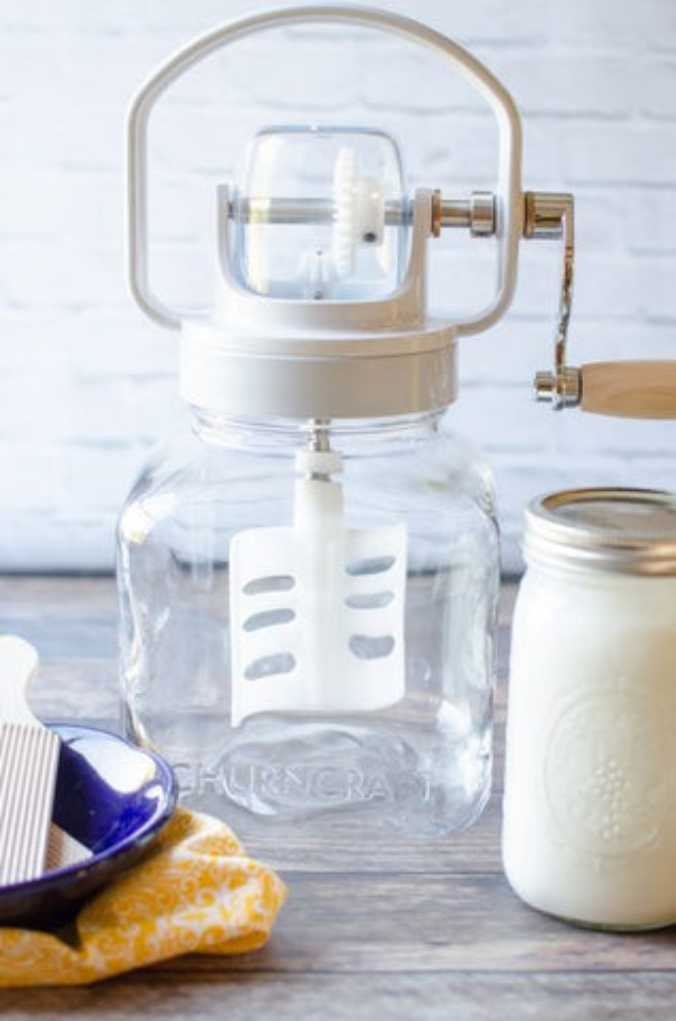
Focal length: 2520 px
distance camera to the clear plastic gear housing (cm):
111.1
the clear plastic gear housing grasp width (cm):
9.1
